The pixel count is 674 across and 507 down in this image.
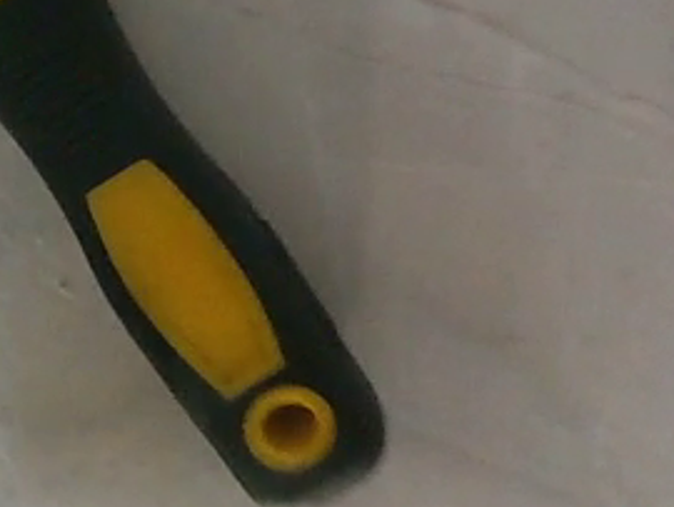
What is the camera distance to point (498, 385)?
0.109m

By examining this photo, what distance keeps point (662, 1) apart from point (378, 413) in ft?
0.167

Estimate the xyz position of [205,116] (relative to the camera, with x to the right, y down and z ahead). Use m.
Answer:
(-0.013, -0.013, 0.096)

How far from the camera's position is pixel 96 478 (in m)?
0.107

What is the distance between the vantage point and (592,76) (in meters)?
0.099

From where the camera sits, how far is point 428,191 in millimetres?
101

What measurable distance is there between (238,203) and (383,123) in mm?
18

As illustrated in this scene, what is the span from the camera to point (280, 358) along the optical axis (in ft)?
0.296

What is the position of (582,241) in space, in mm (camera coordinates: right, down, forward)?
(27, -1, 105)

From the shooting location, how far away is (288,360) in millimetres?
91

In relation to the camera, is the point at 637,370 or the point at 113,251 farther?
the point at 637,370

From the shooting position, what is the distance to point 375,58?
9.7 cm

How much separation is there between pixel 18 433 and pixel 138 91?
41mm

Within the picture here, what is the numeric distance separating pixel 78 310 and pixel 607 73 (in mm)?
59

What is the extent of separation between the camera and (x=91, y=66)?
83 mm

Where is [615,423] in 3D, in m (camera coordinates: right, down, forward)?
(0.032, 0.020, 0.112)

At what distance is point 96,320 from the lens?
10.2 centimetres

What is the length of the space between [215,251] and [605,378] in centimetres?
4.9

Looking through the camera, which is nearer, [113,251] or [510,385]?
[113,251]

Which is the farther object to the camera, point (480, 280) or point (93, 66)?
point (480, 280)

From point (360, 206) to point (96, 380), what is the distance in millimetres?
33
